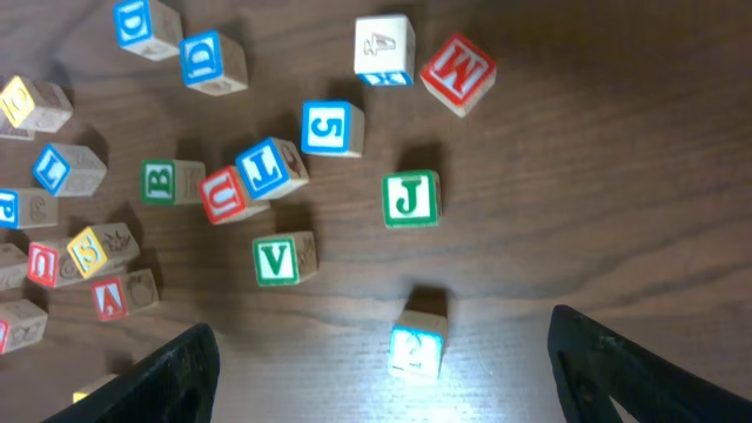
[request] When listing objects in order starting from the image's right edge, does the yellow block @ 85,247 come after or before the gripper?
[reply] after
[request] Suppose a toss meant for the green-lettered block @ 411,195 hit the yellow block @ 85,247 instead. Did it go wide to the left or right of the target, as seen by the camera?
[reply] left
